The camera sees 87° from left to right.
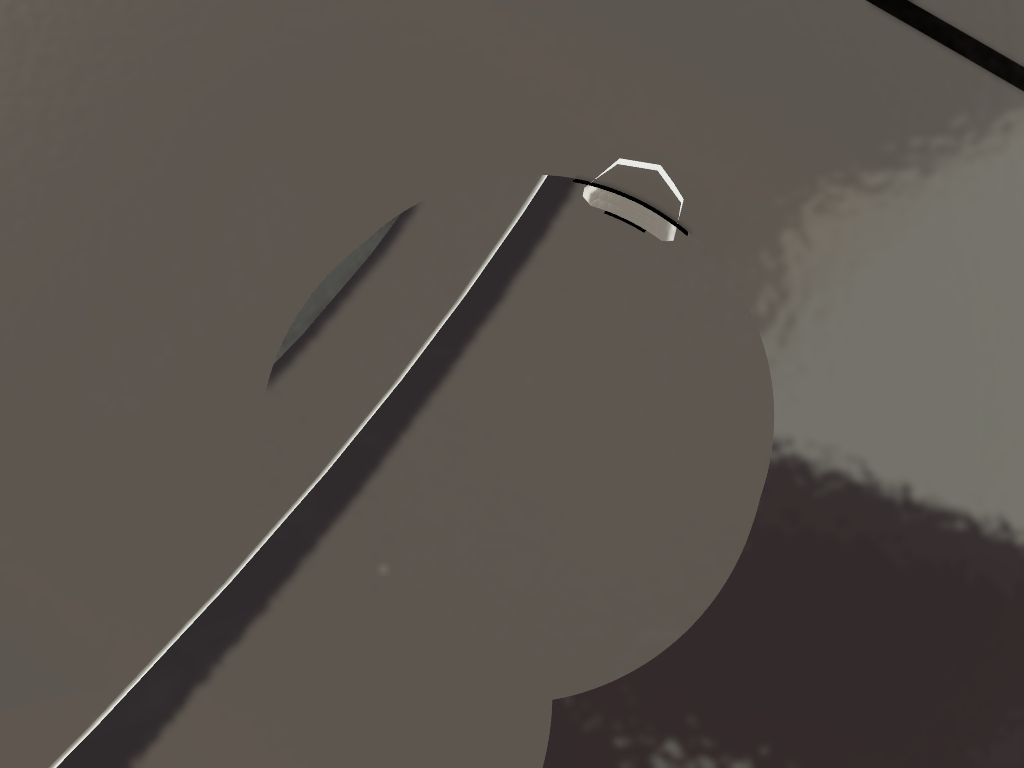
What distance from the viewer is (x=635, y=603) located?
1.25 inches

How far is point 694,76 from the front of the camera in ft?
0.061

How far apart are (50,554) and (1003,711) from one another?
3.0cm

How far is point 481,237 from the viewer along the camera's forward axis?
50mm

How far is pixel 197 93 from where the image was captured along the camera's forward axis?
1.9 cm

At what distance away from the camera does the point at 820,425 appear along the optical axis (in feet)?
0.059

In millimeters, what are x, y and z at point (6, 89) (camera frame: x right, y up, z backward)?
(-18, 10, -19)

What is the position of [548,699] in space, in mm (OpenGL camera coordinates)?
(2, -17, -29)

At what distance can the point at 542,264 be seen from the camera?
0.048m

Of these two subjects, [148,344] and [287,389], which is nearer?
[148,344]

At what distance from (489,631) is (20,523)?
0.024 m

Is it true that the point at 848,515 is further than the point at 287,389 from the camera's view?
No

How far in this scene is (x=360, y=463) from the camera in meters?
0.042

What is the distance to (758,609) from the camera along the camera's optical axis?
1.8 cm

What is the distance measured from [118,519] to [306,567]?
22 millimetres

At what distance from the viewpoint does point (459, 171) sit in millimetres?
19

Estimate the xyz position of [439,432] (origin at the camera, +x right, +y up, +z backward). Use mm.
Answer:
(-6, -4, -43)

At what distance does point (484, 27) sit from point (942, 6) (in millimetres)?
16

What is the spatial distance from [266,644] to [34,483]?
22 mm
